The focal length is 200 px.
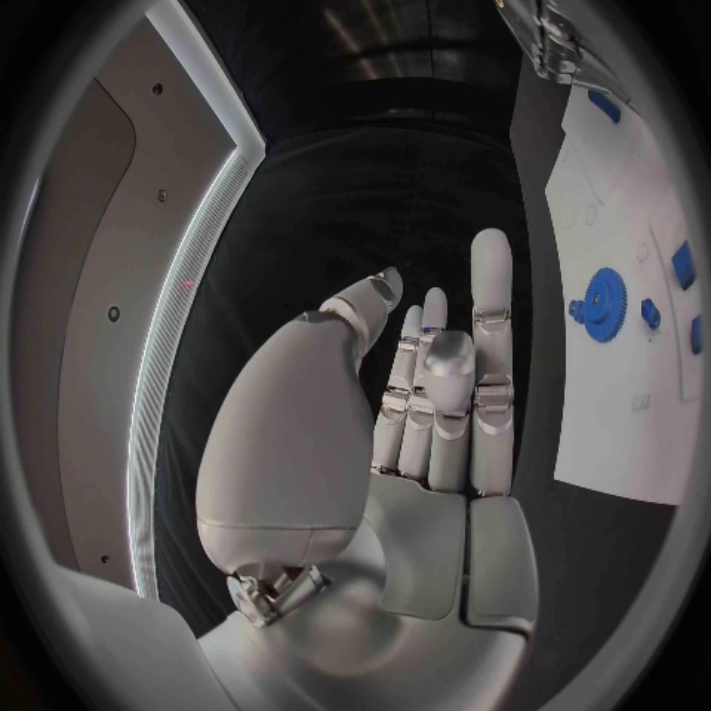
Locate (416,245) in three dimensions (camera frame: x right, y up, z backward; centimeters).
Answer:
(16.9, 26.0, -53.8)

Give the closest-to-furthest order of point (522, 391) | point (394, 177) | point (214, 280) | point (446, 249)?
point (522, 391) < point (446, 249) < point (394, 177) < point (214, 280)

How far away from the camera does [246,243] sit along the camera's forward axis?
881 mm

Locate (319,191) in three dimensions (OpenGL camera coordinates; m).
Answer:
(-0.172, 0.575, -0.755)

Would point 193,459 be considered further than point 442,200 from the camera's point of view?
Yes

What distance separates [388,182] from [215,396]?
98.5 centimetres

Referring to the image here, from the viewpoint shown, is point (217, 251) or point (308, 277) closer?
point (308, 277)

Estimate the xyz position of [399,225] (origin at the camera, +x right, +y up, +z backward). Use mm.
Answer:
(127, 329, -574)

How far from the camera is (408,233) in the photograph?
55.6 cm

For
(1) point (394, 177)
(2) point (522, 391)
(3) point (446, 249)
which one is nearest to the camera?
(2) point (522, 391)

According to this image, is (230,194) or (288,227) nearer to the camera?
(288,227)

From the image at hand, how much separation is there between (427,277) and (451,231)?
146 millimetres

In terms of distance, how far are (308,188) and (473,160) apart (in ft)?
2.289

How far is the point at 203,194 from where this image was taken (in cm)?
91.9

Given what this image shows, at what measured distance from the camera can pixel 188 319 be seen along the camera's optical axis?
3.205ft

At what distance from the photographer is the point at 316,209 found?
733 millimetres

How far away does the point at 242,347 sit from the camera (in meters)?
0.726

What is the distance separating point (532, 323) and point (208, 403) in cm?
115.6

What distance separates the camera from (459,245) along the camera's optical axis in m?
0.489

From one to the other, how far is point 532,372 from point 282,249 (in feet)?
2.874

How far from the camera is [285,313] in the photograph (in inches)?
26.42

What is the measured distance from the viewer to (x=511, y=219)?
434mm

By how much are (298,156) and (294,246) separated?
615mm
